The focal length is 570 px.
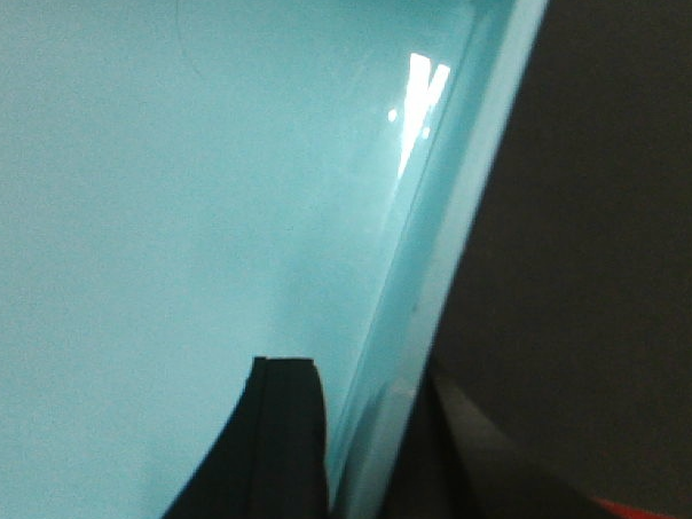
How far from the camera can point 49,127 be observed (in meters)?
0.195

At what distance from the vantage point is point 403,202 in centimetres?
18.6

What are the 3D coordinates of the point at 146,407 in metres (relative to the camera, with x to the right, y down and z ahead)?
(-0.067, 0.049, 0.191)

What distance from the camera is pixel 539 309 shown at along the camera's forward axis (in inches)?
15.71

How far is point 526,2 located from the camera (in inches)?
5.55

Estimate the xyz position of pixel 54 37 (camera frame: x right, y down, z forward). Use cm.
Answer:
(-10.2, -7.8, 19.6)

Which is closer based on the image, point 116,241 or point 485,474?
point 485,474

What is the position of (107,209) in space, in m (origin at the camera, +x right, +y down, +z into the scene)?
(-0.081, -0.017, 0.192)

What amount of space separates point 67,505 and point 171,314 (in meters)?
0.072

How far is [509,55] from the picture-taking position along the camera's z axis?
5.22 inches

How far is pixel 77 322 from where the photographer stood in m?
0.194

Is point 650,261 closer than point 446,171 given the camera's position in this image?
No

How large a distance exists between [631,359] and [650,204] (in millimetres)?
116

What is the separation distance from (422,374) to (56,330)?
14.6 cm

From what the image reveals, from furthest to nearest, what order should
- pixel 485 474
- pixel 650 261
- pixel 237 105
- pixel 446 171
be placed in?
pixel 650 261, pixel 237 105, pixel 446 171, pixel 485 474

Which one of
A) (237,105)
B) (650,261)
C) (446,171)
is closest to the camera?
(446,171)

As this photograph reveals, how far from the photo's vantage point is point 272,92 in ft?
0.619

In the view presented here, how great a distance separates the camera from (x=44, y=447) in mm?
193

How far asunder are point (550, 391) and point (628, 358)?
0.197ft

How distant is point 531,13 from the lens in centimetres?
13.7

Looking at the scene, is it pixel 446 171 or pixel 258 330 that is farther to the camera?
pixel 258 330

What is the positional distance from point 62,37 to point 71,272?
0.082 metres

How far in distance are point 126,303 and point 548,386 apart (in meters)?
0.301
